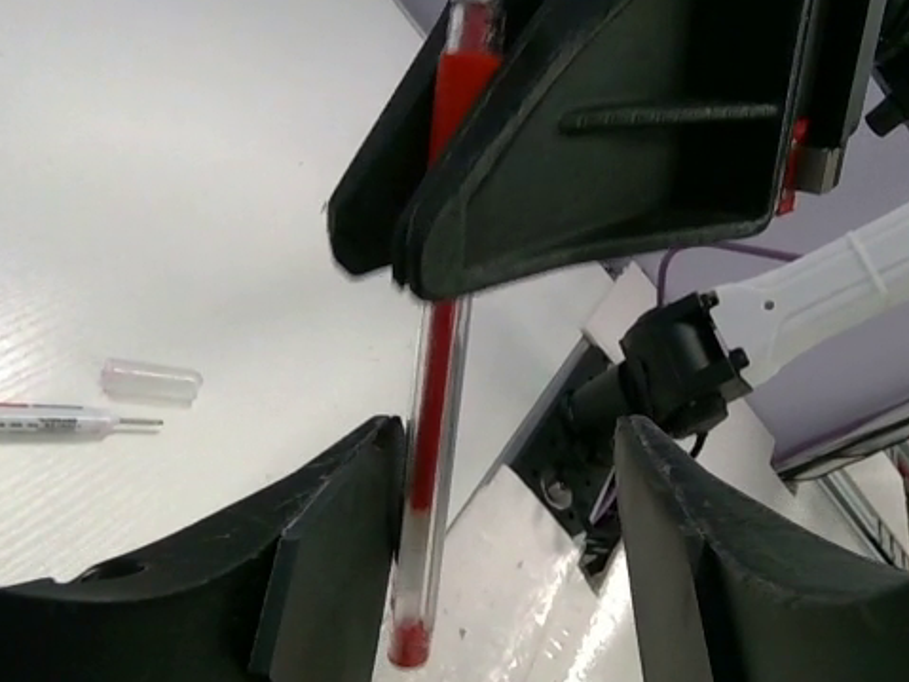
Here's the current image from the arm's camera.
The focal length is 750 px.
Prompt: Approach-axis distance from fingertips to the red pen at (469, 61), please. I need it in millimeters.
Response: About 18 millimeters

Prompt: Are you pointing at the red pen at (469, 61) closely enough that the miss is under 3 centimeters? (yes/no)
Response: No

